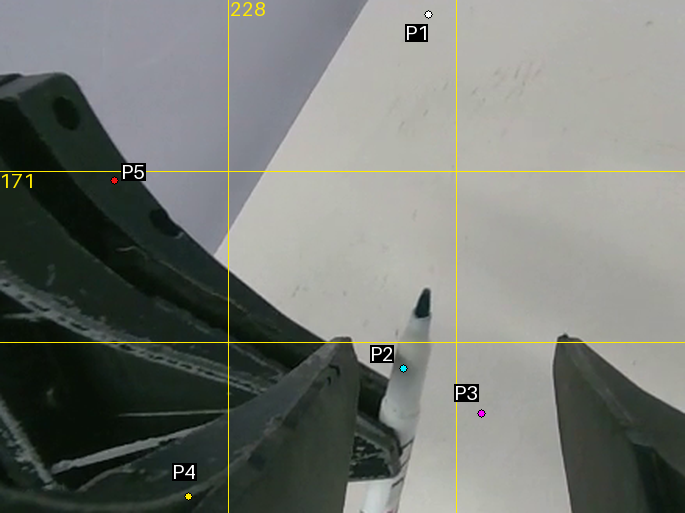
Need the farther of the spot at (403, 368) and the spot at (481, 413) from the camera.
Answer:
The spot at (481, 413)
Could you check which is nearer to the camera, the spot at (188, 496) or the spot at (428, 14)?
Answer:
The spot at (188, 496)
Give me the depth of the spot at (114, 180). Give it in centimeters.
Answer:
16.8 centimeters
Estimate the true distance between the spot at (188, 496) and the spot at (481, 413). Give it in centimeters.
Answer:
33.1 centimeters
